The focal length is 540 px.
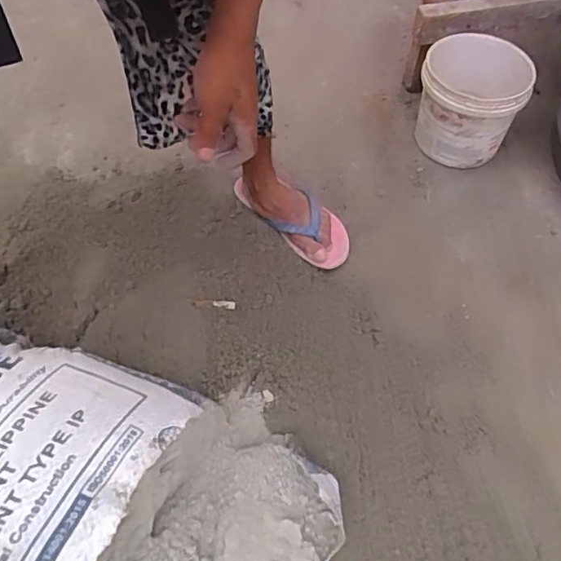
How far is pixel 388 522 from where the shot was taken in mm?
628

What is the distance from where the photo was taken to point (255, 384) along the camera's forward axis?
2.159 ft

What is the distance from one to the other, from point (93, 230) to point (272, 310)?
314 mm

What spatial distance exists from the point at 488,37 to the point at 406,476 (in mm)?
867

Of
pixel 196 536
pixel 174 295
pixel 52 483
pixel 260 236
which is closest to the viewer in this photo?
pixel 52 483

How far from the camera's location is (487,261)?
0.959 meters

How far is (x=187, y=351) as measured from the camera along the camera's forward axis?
675 mm

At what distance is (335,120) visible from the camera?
3.921 feet

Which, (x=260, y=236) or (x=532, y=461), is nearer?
(x=532, y=461)

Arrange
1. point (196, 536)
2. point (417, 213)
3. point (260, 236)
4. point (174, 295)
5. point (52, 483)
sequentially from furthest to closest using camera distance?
1. point (417, 213)
2. point (260, 236)
3. point (174, 295)
4. point (196, 536)
5. point (52, 483)

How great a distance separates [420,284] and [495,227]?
0.196 m

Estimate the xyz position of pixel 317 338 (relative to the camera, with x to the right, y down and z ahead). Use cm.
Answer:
(5.4, 7.9, 77.2)

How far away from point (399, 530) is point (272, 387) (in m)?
0.211

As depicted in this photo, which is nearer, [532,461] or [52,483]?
[52,483]

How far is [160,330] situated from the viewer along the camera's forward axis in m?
0.703

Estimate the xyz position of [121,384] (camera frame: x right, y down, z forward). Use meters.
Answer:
(-0.150, 0.096, 0.531)

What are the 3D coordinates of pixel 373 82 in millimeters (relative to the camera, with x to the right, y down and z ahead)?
(222, -475, 1228)

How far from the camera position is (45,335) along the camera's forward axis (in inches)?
30.88

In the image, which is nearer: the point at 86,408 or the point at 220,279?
the point at 86,408

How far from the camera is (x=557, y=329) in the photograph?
87.4 cm

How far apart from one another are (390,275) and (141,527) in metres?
0.587

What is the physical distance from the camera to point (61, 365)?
1.772 feet

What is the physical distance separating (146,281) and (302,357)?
0.814 feet
